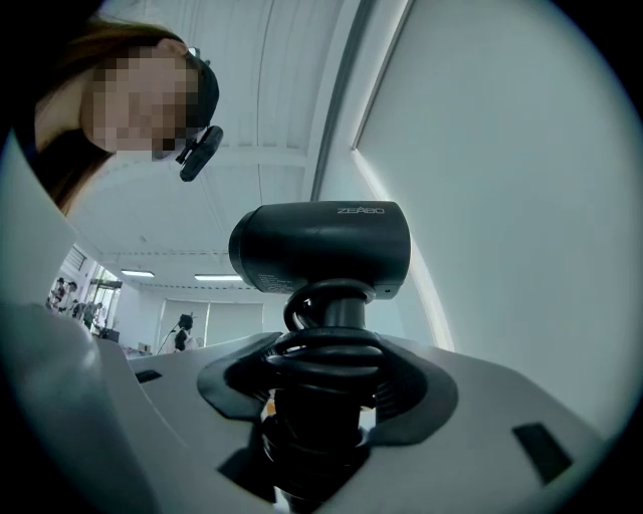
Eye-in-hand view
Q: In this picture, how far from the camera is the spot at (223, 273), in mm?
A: 3680
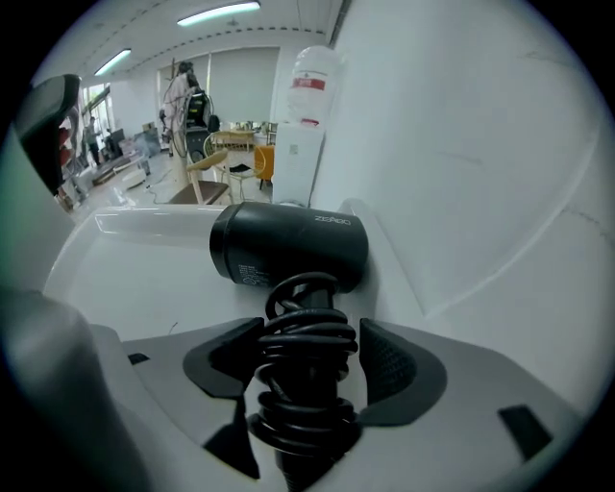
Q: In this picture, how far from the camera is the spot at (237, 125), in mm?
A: 3319
